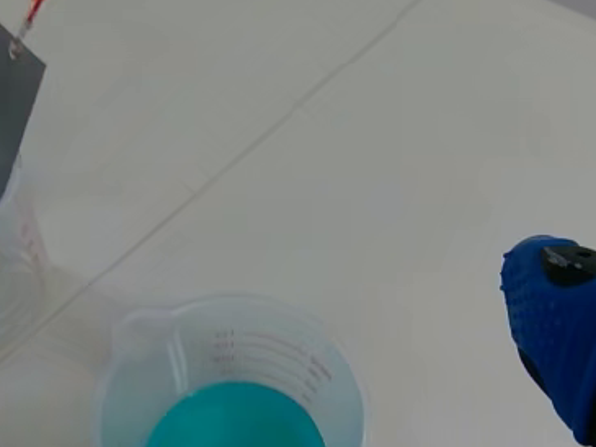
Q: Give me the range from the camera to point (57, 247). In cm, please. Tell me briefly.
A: From the lens, point (57, 247) is about 36.3 centimeters away.
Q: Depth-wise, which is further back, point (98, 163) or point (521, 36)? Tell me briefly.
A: Between point (521, 36) and point (98, 163), the one that lies farther from the camera is point (521, 36).
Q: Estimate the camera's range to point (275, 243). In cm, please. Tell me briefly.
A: The estimated depth of point (275, 243) from the camera is 37.7 centimeters.
